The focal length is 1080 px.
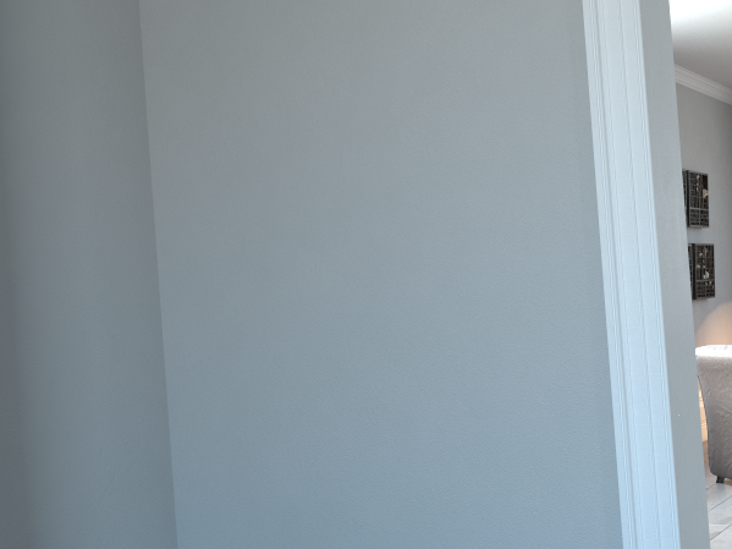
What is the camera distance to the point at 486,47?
282 cm

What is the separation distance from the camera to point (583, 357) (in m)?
2.68

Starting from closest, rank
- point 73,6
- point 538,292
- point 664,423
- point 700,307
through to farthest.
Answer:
point 664,423 → point 538,292 → point 73,6 → point 700,307

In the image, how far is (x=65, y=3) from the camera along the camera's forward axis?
3.29 meters

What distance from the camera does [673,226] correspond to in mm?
2661

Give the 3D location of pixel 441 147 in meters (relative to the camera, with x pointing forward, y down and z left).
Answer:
(2.90, -0.34, -0.20)

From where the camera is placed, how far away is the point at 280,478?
324cm

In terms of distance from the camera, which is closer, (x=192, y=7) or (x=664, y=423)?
(x=664, y=423)

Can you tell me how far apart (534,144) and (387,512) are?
3.60ft

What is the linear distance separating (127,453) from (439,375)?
1.06m

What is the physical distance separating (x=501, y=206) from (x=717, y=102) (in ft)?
22.0

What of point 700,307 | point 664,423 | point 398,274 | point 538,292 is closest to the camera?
point 664,423

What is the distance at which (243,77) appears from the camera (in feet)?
10.8

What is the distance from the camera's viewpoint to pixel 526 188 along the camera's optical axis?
2.76 meters

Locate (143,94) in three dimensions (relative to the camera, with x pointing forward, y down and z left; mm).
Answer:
(3520, -576, 712)

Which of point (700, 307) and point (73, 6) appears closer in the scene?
point (73, 6)

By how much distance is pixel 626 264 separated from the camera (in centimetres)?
259

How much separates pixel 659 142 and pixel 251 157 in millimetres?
1248

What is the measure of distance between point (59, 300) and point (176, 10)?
985 millimetres

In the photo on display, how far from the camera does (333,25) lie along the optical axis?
10.2 ft

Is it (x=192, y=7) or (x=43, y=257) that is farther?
(x=192, y=7)

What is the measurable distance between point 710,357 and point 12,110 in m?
4.20

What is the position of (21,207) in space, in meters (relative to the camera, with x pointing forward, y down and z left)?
(3.10, -0.19, 0.97)
